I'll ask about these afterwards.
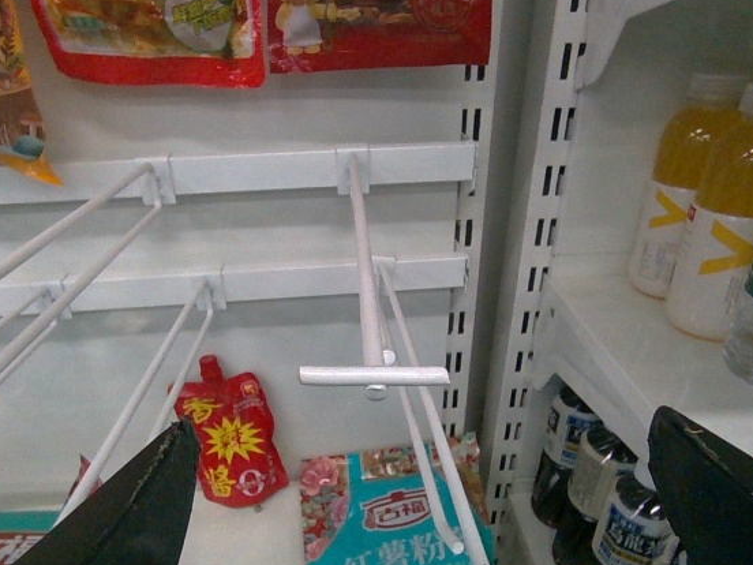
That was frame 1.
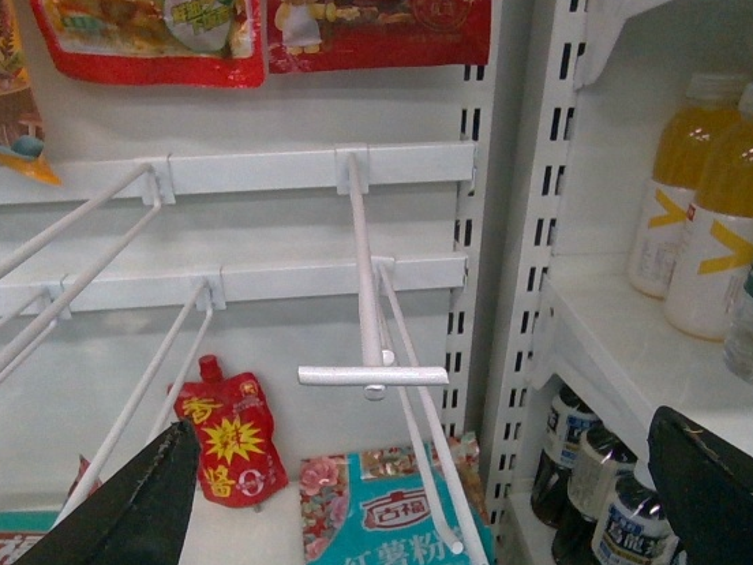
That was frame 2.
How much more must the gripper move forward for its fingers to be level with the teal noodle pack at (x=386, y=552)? roughly 24.7 centimeters
